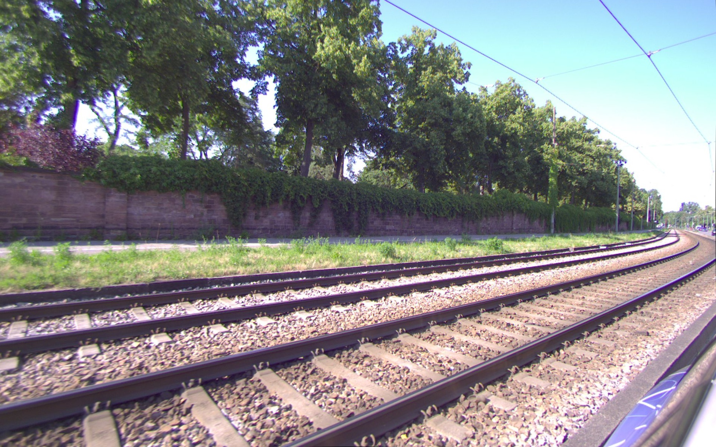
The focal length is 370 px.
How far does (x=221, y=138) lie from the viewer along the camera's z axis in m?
43.8

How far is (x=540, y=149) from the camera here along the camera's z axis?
44407 mm

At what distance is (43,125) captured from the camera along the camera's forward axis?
11.3 metres

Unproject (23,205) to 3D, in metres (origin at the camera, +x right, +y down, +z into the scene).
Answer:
(-9.74, -0.39, 10.92)

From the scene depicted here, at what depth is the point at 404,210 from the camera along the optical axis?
22176 mm

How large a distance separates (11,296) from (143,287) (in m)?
1.64

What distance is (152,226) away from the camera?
43.5 ft

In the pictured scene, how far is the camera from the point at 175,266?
726 centimetres

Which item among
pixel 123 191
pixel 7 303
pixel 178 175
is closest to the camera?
pixel 7 303

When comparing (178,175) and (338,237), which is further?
(338,237)

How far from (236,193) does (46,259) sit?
26.6 ft

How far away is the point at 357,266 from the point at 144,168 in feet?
28.1

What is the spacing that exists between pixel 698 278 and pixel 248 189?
15086 mm

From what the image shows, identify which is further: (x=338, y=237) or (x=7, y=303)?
(x=338, y=237)

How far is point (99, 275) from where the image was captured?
6.38 m

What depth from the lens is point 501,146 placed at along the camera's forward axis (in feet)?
121

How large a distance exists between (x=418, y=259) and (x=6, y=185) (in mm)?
12165

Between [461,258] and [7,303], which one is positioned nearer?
[7,303]

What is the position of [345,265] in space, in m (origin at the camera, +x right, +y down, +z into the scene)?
(-0.19, 1.12, 9.22)

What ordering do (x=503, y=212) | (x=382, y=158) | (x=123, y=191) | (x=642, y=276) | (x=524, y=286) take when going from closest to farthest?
(x=524, y=286), (x=642, y=276), (x=123, y=191), (x=503, y=212), (x=382, y=158)

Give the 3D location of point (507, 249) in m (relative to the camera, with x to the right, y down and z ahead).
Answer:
(6.23, 1.18, 14.94)

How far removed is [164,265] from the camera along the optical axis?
282 inches

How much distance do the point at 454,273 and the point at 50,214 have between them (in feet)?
39.9
